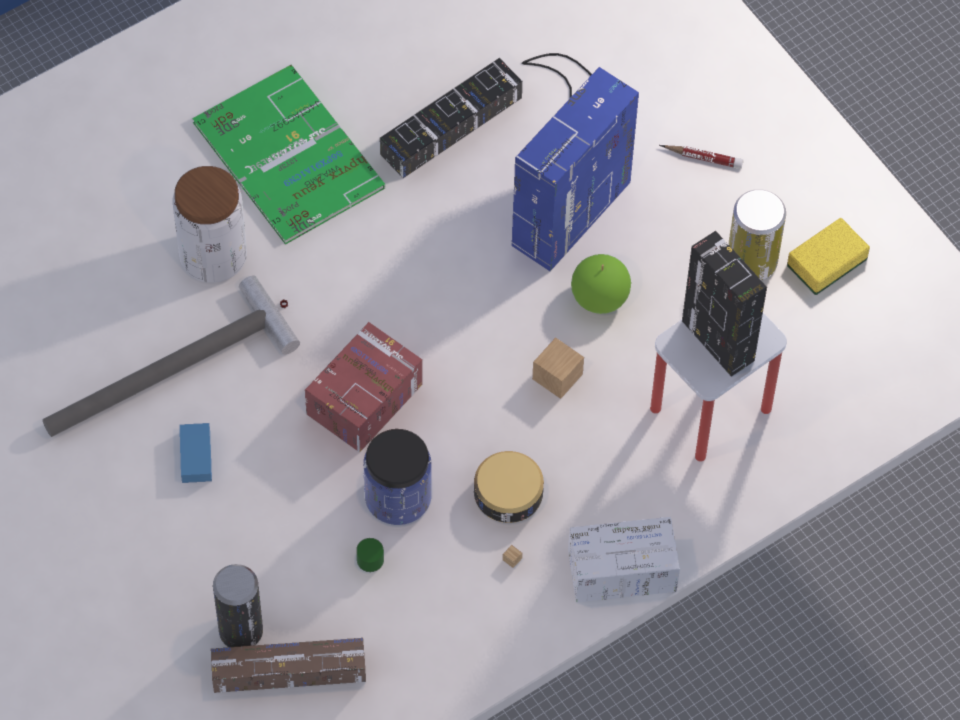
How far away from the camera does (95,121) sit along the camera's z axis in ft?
14.223

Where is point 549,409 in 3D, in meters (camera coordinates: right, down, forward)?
(0.086, 0.061, 4.133)

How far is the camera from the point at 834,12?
17.545ft

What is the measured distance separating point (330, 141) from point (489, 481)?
547mm

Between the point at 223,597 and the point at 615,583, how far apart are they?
0.473m

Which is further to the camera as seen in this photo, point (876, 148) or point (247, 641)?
point (876, 148)

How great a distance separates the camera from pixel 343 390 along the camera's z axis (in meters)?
4.069

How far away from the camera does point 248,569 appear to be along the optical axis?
3872 millimetres

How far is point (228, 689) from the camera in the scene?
3934 millimetres

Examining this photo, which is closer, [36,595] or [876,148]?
[36,595]

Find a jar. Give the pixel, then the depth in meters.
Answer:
[209,224], 4.096 meters

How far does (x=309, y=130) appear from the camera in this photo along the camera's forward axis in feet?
14.171

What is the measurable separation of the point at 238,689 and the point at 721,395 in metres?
0.671

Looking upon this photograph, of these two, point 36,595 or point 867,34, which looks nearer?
point 36,595

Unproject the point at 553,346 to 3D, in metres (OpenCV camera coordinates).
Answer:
(0.091, -0.017, 4.126)

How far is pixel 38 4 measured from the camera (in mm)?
5336

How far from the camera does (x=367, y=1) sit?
14.549 ft

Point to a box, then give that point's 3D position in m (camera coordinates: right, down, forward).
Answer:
(288, 665), at (-0.226, 0.360, 3.918)

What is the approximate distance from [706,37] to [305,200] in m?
0.588
